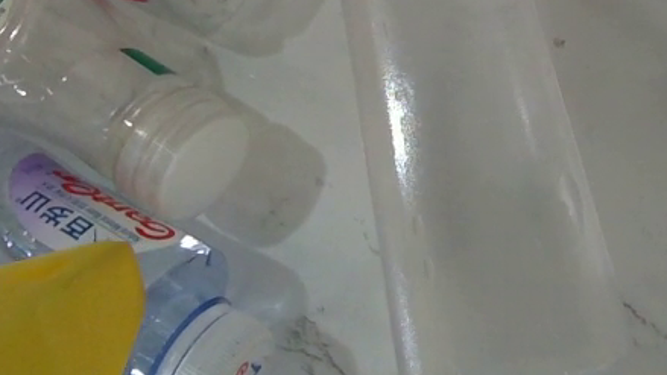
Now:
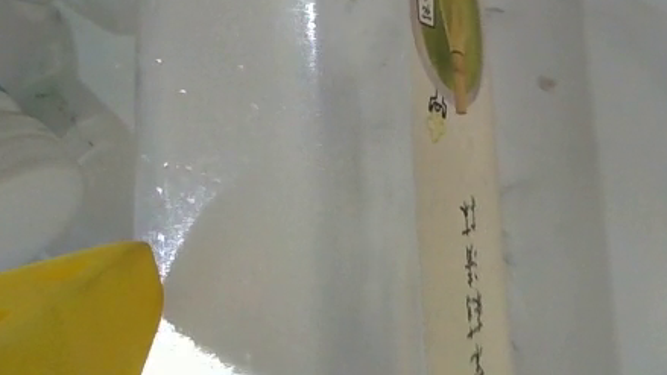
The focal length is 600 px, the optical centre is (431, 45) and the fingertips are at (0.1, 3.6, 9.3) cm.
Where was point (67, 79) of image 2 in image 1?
[219, 90]
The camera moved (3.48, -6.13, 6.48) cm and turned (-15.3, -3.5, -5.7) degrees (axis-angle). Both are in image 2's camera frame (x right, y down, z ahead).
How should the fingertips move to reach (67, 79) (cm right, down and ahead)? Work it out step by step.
In image 1: (219, 90)
Lens distortion: small
Without the rotation = (219, 90) rotated by (15.3, 3.5, 5.7) degrees = (260, -91)
Parallax in x = 260 - 67 = 193 px
Pixels from centre = 260 - 431 = -171 px
Depth = (focal length * move right - pixels from centre * move ahead) / parallax = (600 * 3.48 - (-171) * 6.48) / 193 = (2088 - (-1108.08)) / 193 = 3196.08 / 193 = 16.6 cm
Right of the camera = (x - centre x) * depth / focal length = (67 - 431) * 16.6 / 600 = -10.1 cm
Down from the camera = (y - centre y) * depth / focal length = (79 - 45) * 16.6 / 600 = 0.9 cm
Offset = (right, down, depth) - fingertips = (-10.1, 0.9, 16.6) - (0.1, 3.6, 9.3) = (-10.2, -2.7, 7.3) cm
If I closed now, would that point be between the fingertips? no
